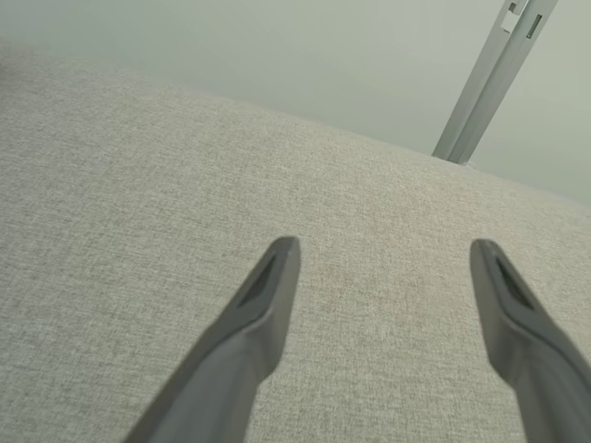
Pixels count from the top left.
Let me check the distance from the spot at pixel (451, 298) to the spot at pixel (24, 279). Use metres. 0.209
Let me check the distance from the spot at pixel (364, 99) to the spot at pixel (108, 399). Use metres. 0.604
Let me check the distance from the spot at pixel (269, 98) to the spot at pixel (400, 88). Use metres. 0.210
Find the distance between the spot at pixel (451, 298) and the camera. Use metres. 0.237
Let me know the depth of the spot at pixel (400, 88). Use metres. 0.661
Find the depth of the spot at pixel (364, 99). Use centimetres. 67.7
